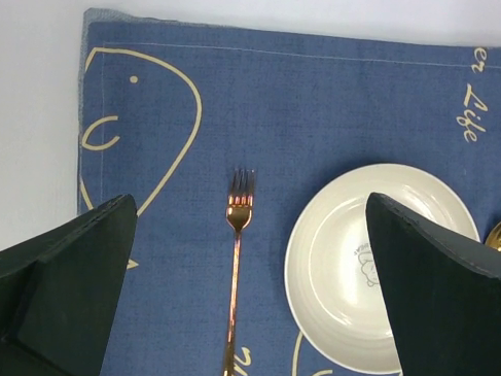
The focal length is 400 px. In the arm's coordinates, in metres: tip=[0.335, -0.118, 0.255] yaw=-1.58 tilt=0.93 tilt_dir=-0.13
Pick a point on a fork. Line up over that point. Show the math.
Fork: at (240, 194)
Where the gripper would land: (212, 185)
Offset right in the picture ≈ 0.026 m
Offset up in the picture ≈ -0.009 m
Picture right, in the arm's axes = (cos(yaw), sin(yaw)) = (cos(-1.58), sin(-1.58)) = (-0.009, -1.000)
Picture up, in the arm's axes = (-sin(yaw), cos(yaw)) = (1.000, -0.009)
Move = offset right × picture right + offset up × picture up = 0.026 × (-0.009, -1.000) + (-0.009) × (1.000, -0.009) = (-0.009, -0.026) m
Goal = tip + move = (0.335, -0.118) + (-0.009, -0.026) = (0.326, -0.144) m
Distance to move = √((-0.009)² + (-0.026)²) = 0.028 m
Lined up already (within 0.02 m)? 0.028 ≥ 0.02, so no
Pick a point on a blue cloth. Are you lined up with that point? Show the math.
Blue cloth: at (305, 110)
Where the gripper would land: (212, 185)
Offset right in the picture ≈ 0.089 m
Offset up in the picture ≈ 0.072 m
Picture right, in the arm's axes = (cos(yaw), sin(yaw)) = (cos(-1.58), sin(-1.58)) = (-0.009, -1.000)
Picture up, in the arm's axes = (-sin(yaw), cos(yaw)) = (1.000, -0.009)
Move = offset right × picture right + offset up × picture up = 0.089 × (-0.009, -1.000) + 0.072 × (1.000, -0.009) = (0.071, -0.090) m
Goal = tip + move = (0.335, -0.118) + (0.071, -0.090) = (0.406, -0.208) m
Distance to move = √(0.071² + (-0.090)²) = 0.115 m
Lined up (within 0.02 m)? 0.115 ≥ 0.02, so no
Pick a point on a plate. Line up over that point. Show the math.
Plate: at (331, 281)
Where the gripper would land: (212, 185)
Offset right in the picture ≈ 0.116 m
Offset up in the picture ≈ -0.095 m
Picture right, in the arm's axes = (cos(yaw), sin(yaw)) = (cos(-1.58), sin(-1.58)) = (-0.009, -1.000)
Picture up, in the arm's axes = (-sin(yaw), cos(yaw)) = (1.000, -0.009)
Move = offset right × picture right + offset up × picture up = 0.116 × (-0.009, -1.000) + (-0.095) × (1.000, -0.009) = (-0.096, -0.115) m
Goal = tip + move = (0.335, -0.118) + (-0.096, -0.115) = (0.239, -0.233) m
Distance to move = √((-0.096)² + (-0.115)²) = 0.150 m
Lined up already (within 0.02 m)? 0.150 ≥ 0.02, so no
